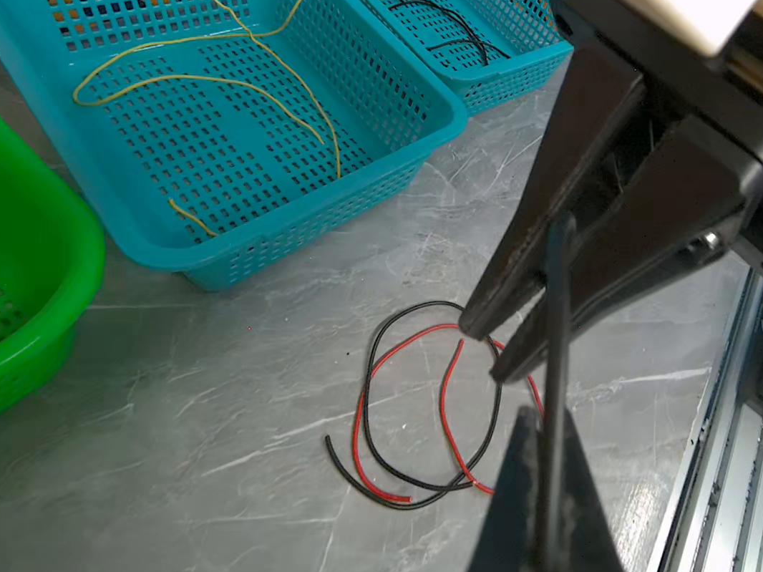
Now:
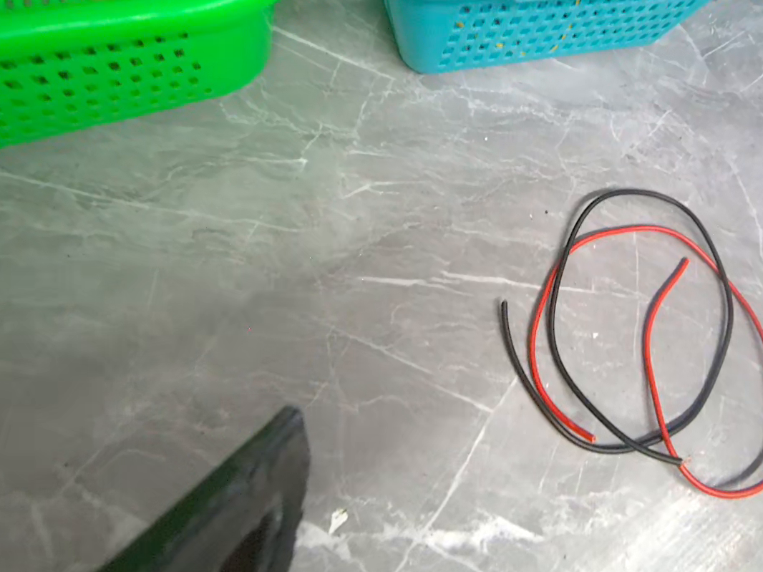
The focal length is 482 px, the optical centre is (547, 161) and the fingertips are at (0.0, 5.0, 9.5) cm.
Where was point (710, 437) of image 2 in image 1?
[500, 456]
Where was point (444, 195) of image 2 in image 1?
[261, 378]
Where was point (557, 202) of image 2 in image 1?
[355, 342]
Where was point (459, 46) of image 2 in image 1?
[244, 263]
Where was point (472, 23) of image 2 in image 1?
[255, 251]
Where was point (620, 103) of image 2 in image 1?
[391, 244]
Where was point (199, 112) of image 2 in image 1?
[20, 410]
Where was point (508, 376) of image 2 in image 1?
[343, 487]
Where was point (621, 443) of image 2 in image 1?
[437, 492]
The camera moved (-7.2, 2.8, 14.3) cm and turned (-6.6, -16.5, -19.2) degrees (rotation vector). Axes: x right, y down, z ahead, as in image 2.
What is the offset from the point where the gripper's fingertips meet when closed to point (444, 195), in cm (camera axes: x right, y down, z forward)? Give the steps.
In image 1: (261, 378)
Lens distortion: small, but non-square pixels can throw off triangulation
Depth ≈ 26.5 cm
Right of the camera = (x − centre x) × depth ÷ focal length = (444 − 547) × 26.5 ÷ 482 = -5.7 cm
Down from the camera = (y − centre y) × depth ÷ focal length = (195 − 161) × 26.5 ÷ 482 = 1.9 cm
Offset = (right, down, depth) − fingertips = (-5.7, 1.9, 26.5) − (0.0, 5.0, 9.5) = (-5.7, -3.1, 17.0) cm
Between the fingers? no
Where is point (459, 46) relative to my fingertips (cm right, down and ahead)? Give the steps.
In image 1: (244, 263)
Lens distortion: small, but non-square pixels can throw off triangulation
Depth ≈ 26.5 cm
Right of the camera ≈ -4.9 cm
Down from the camera ≈ -5.9 cm
Offset = (right, down, depth) − fingertips = (-4.9, -5.9, 26.5) − (0.0, 5.0, 9.5) = (-4.9, -10.9, 17.0) cm
Between the fingers? no
